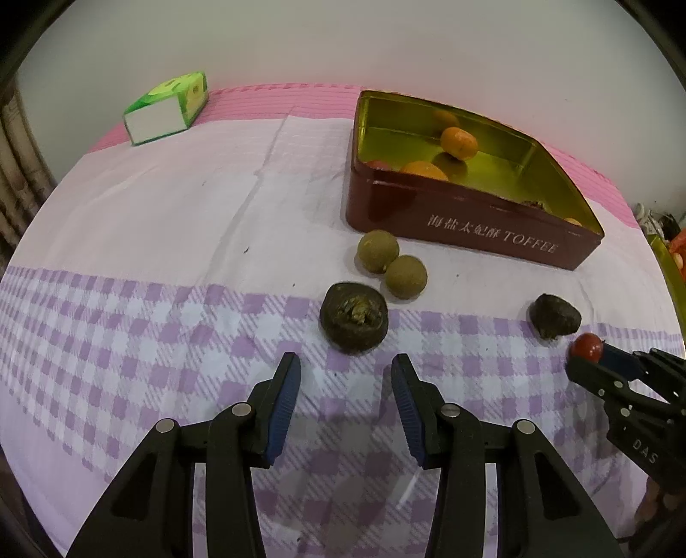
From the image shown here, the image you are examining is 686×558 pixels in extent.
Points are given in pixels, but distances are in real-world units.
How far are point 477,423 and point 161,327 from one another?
0.537ft

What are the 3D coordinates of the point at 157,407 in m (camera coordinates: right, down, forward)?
(-0.101, 0.062, 0.107)

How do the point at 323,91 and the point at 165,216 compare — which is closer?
the point at 165,216

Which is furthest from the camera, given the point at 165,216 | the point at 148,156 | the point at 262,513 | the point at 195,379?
the point at 148,156

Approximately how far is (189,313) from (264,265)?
5.4 centimetres

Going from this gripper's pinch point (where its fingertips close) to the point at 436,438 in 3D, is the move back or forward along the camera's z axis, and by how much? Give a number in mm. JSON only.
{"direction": "back", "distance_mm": 64}

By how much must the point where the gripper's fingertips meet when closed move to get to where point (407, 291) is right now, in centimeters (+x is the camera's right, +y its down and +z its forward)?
(3.5, -3.5, 1.2)

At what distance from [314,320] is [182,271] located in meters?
0.095

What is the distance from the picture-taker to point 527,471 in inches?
1.76

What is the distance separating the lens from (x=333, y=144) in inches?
9.36

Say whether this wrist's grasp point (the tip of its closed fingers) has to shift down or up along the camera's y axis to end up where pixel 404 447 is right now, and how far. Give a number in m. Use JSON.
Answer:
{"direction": "down", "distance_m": 0.041}

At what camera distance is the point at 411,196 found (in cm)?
14.8

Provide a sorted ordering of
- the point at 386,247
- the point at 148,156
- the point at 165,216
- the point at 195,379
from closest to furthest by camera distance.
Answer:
the point at 195,379 → the point at 386,247 → the point at 165,216 → the point at 148,156

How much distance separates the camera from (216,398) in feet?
0.376

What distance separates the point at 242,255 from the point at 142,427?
0.124 meters

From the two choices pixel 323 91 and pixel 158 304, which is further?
pixel 323 91

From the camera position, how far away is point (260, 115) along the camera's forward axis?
274mm

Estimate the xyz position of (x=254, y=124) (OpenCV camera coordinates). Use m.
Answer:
(-0.109, -0.202, 0.259)

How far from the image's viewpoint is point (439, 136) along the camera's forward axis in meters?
0.265

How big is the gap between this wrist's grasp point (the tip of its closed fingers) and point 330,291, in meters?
0.036

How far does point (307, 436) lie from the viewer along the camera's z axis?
111 mm

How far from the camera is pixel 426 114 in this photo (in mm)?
242

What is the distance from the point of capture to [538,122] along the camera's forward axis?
328mm

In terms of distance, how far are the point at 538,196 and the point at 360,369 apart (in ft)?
0.966

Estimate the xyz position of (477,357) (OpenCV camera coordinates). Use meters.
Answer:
(0.078, 0.038, 0.138)

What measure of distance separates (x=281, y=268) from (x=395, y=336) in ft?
0.255

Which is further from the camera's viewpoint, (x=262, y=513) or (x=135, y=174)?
(x=135, y=174)
